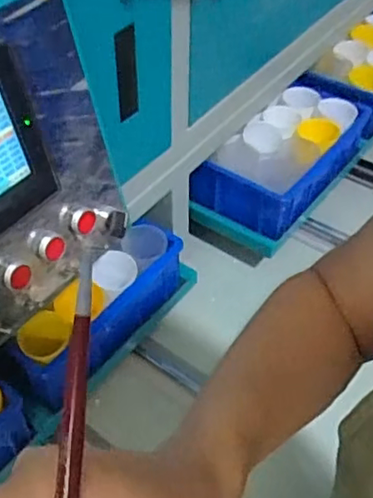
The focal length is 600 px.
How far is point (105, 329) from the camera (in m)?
0.76
